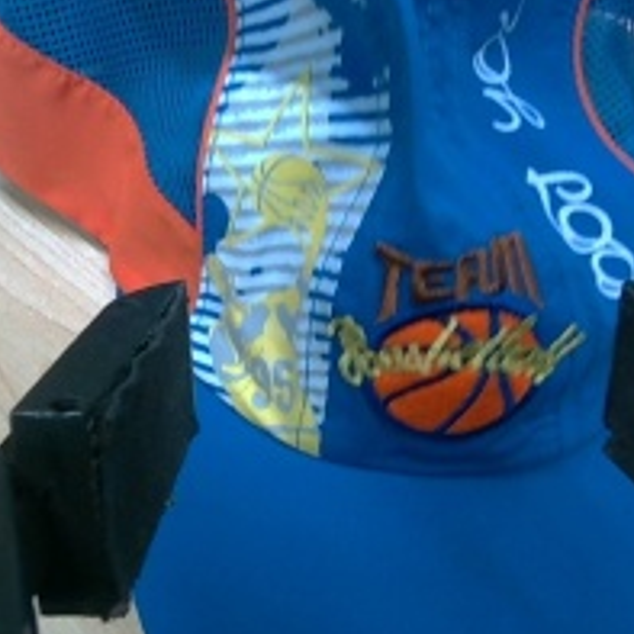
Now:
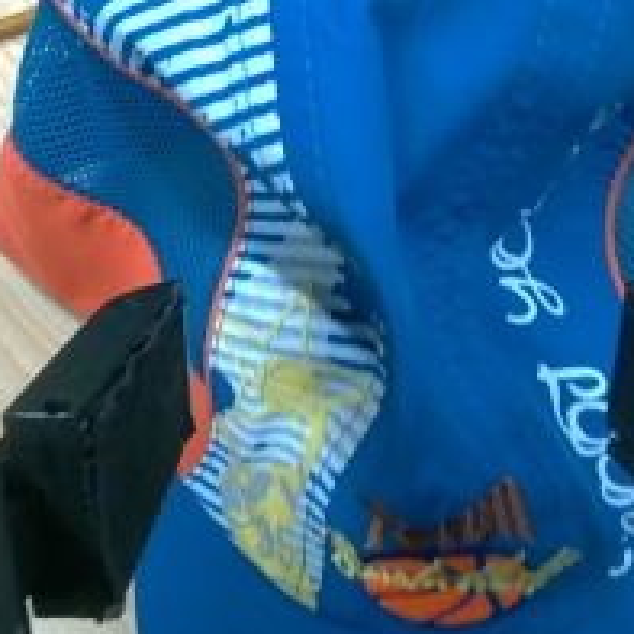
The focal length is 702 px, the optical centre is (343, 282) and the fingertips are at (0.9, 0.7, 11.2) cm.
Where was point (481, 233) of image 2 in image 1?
[464, 31]
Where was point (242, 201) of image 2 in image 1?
[233, 20]
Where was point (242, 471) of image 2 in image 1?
[237, 308]
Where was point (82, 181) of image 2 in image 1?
[60, 49]
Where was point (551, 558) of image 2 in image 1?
[559, 336]
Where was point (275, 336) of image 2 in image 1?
[272, 131]
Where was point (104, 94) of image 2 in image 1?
out of view
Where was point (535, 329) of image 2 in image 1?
[520, 137]
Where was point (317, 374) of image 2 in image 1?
[316, 165]
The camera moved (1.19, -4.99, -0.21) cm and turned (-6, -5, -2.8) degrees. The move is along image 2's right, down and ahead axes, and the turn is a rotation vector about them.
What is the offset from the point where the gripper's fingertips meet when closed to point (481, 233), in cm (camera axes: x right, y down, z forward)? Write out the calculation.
Same point in image 1: (464, 31)
Lens distortion: small
Without the rotation = (464, 31) rotated by (6, 5, 2.8) degrees = (550, -53)
Shift in y = -53 - 233 = -286 px
Pixels from centre = -53 - 282 = -335 px
Depth = (focal length * move down - pixels from centre * move ahead) / shift = (702 * (-4.99) - (-335) * (-0.21)) / (-286) = (-3502.98 - 70.35) / (-286) = -3573.33 / (-286) = 12.5 cm
Right of the camera = (x - centre x) * depth / focal length = (481 - 343) * 12.5 / 702 = 2.5 cm
Down from the camera = (y - centre y) * depth / focal length = (233 - 282) * 12.5 / 702 = -0.9 cm
Offset = (right, down, depth) - fingertips = (2.5, -0.9, 12.5) - (0.9, 0.7, 11.2) = (1.6, -1.6, 1.3) cm
Between the fingers? no
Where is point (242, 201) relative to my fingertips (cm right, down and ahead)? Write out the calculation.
Same point in image 1: (233, 20)
Lens distortion: small
Without the rotation = (233, 20) rotated by (6, 5, 2.8) degrees = (307, -68)
Shift in y = -68 - 201 = -269 px
Pixels from centre = -68 - 282 = -350 px
Depth = (focal length * move down - pixels from centre * move ahead) / shift = (702 * (-4.99) - (-350) * (-0.21)) / (-269) = (-3502.98 - 73.5) / (-269) = -3576.48 / (-269) = 13.3 cm
Right of the camera = (x - centre x) * depth / focal length = (242 - 343) * 13.3 / 702 = -1.9 cm
Down from the camera = (y - centre y) * depth / focal length = (201 - 282) * 13.3 / 702 = -1.5 cm
Offset = (right, down, depth) - fingertips = (-1.9, -1.5, 13.3) - (0.9, 0.7, 11.2) = (-2.8, -2.2, 2.1) cm
Between the fingers? no
